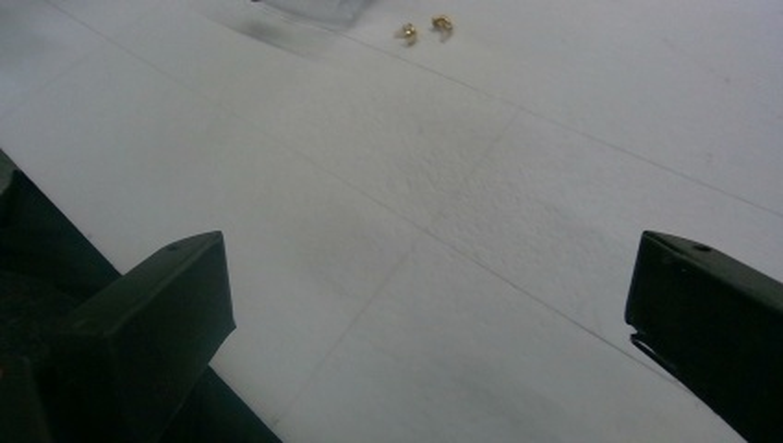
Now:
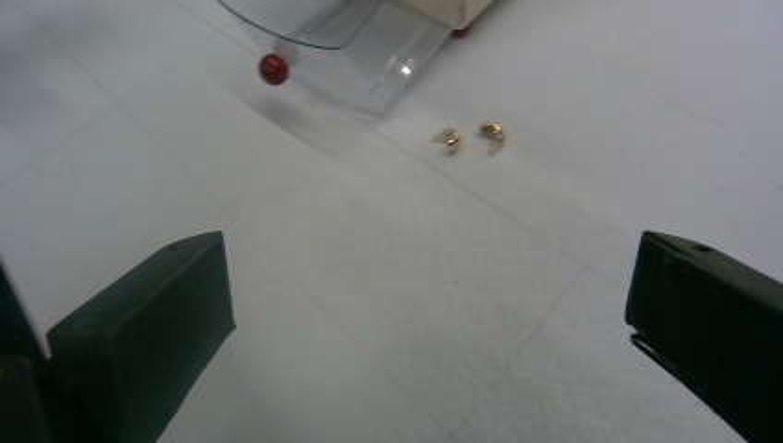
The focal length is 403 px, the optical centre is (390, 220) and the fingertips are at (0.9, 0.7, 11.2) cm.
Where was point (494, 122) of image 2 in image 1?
[443, 15]
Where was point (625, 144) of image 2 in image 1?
[549, 23]
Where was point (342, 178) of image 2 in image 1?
[321, 72]
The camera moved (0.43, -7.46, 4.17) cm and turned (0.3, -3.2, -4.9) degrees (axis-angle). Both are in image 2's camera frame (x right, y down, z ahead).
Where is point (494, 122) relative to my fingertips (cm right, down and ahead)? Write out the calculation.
In image 1: (443, 15)
Lens distortion: small
Corrected for the turn = (443, 15) rotated by (-0.3, 3.2, 4.9) degrees = (483, 22)
Parallax in y = 22 − 122 = -100 px
Pixels from centre = 22 − 220 = -198 px
Depth = (focal length × move down − pixels from centre × move ahead) / parallax = (403 × (-7.46) − (-198) × 4.17) / (-100) = (-3006.38 − (-825.66)) / (-100) = -2180.72 / (-100) = 21.8 cm
Right of the camera = (x − centre x) × depth / focal length = (494 − 390) × 21.8 / 403 = 5.6 cm
Down from the camera = (y − centre y) × depth / focal length = (122 − 220) × 21.8 / 403 = -5.3 cm
Offset = (right, down, depth) − fingertips = (5.6, -5.3, 21.8) − (0.9, 0.7, 11.2) = (4.7, -6.0, 10.6) cm
Between the fingers? no
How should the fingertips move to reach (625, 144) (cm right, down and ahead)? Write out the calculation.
In image 1: (549, 23)
Lens distortion: small
Corrected for the turn = (549, 23) rotated by (-0.3, 3.2, 4.9) degrees = (592, 36)
Parallax in y = 36 − 144 = -108 px
Pixels from centre = 36 − 220 = -184 px
Depth = (focal length × move down − pixels from centre × move ahead) / parallax = (403 × (-7.46) − (-184) × 4.17) / (-108) = (-3006.38 − (-767.28)) / (-108) = -2239.1 / (-108) = 20.7 cm
Right of the camera = (x − centre x) × depth / focal length = (625 − 390) × 20.7 / 403 = 12.1 cm
Down from the camera = (y − centre y) × depth / focal length = (144 − 220) × 20.7 / 403 = -3.9 cm
Offset = (right, down, depth) − fingertips = (12.1, -3.9, 20.7) − (0.9, 0.7, 11.2) = (11.2, -4.6, 9.5) cm
Between the fingers? no
